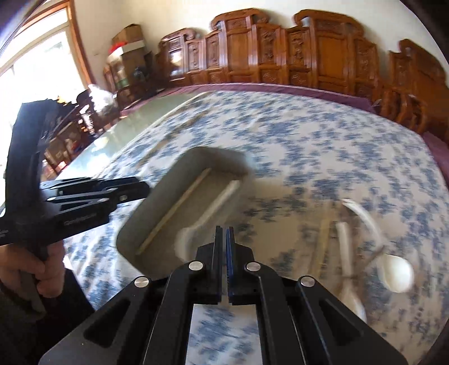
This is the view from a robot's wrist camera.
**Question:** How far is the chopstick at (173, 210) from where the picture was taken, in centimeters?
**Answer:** 26.7 centimeters

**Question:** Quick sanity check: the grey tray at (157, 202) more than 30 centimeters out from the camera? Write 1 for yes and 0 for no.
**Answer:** 0

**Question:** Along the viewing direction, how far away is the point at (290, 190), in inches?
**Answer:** 10.1 inches

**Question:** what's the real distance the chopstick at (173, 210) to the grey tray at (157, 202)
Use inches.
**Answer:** 1.3 inches

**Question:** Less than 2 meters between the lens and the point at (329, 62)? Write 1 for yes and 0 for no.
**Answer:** 1

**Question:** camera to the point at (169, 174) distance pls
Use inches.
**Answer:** 10.1 inches

